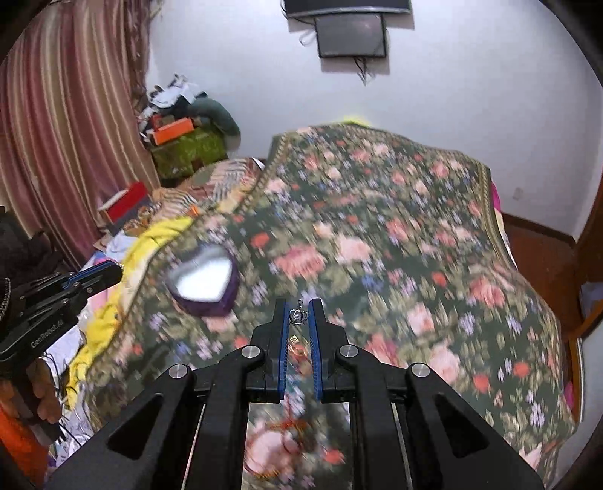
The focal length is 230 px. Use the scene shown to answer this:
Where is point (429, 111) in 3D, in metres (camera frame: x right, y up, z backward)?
(0.797, 0.809, -1.020)

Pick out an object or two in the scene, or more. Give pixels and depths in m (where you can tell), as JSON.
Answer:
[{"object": "floral bedspread", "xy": [395, 233], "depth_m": 0.379}, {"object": "small silver crown-shaped charm", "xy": [299, 316]}]

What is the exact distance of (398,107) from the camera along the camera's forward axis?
1.095 metres

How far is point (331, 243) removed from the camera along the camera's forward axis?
1.059ft

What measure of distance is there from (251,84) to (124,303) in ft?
5.129

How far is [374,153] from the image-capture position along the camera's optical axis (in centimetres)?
66.7

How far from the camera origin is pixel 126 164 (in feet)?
4.419

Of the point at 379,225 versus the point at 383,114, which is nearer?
the point at 379,225

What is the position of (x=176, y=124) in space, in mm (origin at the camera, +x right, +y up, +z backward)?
(-765, 806, -1217)

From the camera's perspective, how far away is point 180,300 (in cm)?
26.7

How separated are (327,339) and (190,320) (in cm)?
24.5

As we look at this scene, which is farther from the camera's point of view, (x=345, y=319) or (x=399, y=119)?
(x=399, y=119)

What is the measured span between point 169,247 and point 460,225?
673mm

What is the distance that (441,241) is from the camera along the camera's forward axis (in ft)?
1.440

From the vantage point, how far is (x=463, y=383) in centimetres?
14.1

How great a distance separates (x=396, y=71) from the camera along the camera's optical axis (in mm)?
943

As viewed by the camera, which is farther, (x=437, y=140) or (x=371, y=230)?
(x=437, y=140)

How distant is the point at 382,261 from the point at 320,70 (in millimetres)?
1368
